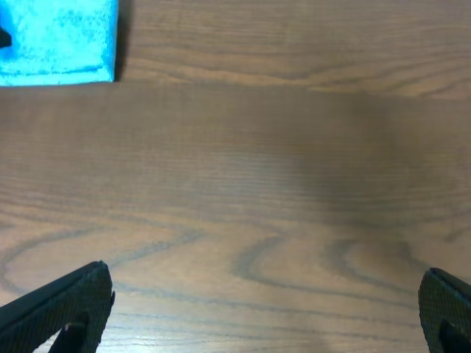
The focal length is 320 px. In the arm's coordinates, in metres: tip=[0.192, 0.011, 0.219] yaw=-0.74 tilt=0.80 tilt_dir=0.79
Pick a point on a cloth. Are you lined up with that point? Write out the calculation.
Cloth: at (60, 53)
Going straight down, the gripper lands at: (253, 296)
Error right in the image ≈ -0.224 m
Error up in the image ≈ 0.253 m
Image right, in the arm's axes = (cos(yaw), sin(yaw)) = (cos(-0.74), sin(-0.74)) = (0.738, -0.674)
Image up, in the arm's axes = (-sin(yaw), cos(yaw)) = (0.674, 0.738)
Move = error right × image right + error up × image up = -0.224 × (0.738, -0.674) + 0.253 × (0.674, 0.738) = (0.005, 0.338) m
New position = tip + move = (0.192, 0.011) + (0.005, 0.338) = (0.197, 0.349) m
Distance to move = √(0.005² + 0.338²) = 0.338 m
Lined up (within 0.02 m)? 0.338 ≥ 0.02, so no
